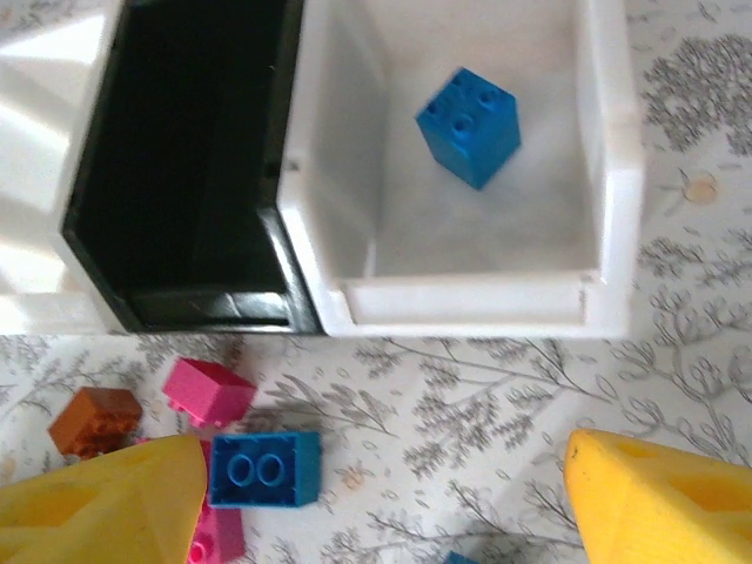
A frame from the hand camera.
False or true: from the camera, it is false that the blue lego at [468, 123] is right of the blue brick at [270, 469]?
Answer:
False.
On the horizontal interval spanning the centers of the pink lego at [202, 388] and the blue lego at [468, 123], which end, left or right, is the pink lego at [202, 388] at?
Answer:
Left.
If a waterline drawn on the image rose steadily from its bottom edge, which of the blue lego at [468, 123] or the blue brick at [270, 469] would it reach last?
Answer:
The blue lego.
Were the photo printed and hung upside down on a wall, which of the blue lego at [468, 123] or the blue brick at [270, 469] would be seen nearer the floor?
Answer:
The blue lego.
